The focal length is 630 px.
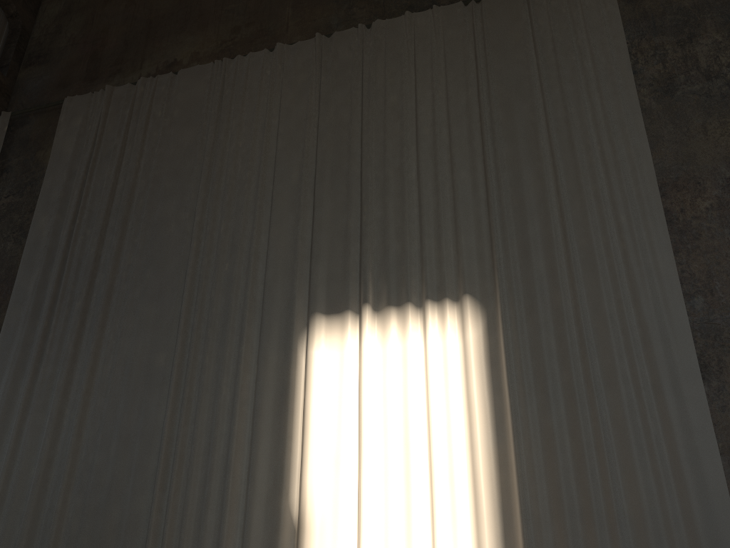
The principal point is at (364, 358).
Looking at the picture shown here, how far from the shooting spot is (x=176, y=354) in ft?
22.4

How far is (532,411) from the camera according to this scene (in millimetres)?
5590

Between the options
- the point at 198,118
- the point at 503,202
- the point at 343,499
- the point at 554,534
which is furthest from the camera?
the point at 198,118

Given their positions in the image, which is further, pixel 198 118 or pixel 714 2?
pixel 198 118

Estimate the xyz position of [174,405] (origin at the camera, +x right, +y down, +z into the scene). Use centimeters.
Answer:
(-202, 50, 664)

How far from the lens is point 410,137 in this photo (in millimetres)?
7269

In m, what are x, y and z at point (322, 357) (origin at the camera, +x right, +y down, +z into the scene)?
(-0.43, -0.02, 6.40)

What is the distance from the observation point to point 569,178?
645 cm

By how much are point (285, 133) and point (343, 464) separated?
14.2ft

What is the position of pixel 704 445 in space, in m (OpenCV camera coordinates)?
(2.77, 0.71, 5.11)

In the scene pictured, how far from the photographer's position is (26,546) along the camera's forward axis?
6.44 m

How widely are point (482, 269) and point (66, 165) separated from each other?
20.1ft

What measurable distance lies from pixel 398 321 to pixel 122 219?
4.02 meters

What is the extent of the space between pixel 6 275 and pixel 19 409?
2.31m

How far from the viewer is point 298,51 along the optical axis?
837 cm

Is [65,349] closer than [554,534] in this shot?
No

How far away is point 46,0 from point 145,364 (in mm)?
8120

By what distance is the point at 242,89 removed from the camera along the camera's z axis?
833cm

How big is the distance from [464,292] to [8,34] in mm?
9478

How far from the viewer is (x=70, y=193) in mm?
8548

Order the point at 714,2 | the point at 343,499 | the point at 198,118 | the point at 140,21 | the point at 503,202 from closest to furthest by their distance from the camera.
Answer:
the point at 343,499, the point at 503,202, the point at 714,2, the point at 198,118, the point at 140,21

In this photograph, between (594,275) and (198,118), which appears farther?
(198,118)

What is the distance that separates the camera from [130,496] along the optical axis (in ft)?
20.8
